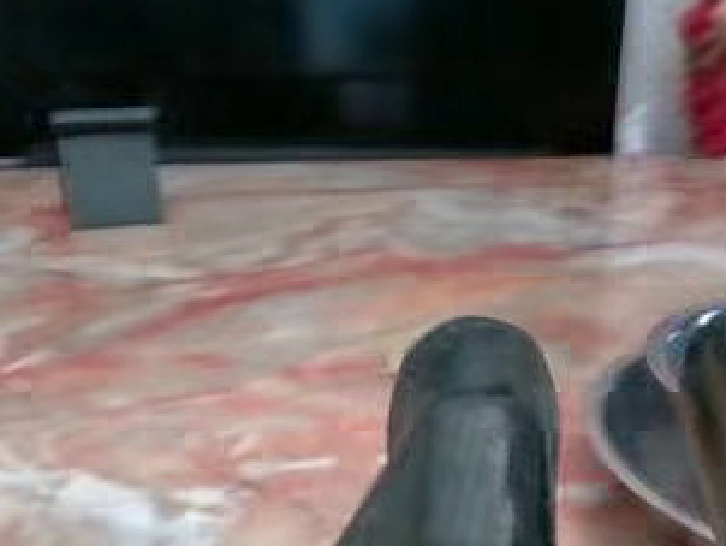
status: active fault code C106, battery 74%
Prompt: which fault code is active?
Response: The active fault code is C106.

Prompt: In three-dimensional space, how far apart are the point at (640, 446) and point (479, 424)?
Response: They're about 0.282 m apart.

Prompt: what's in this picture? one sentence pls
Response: A blurry view over a pinkish-red marbled surface with a small grey box-like object near a dark panel at the back, a rounded black gripper part in front, and a shiny rounded item at the right edge.

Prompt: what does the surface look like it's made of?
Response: It looks like polished marble or a marble-patterned material.

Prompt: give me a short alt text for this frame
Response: Gripper over a marbled surface

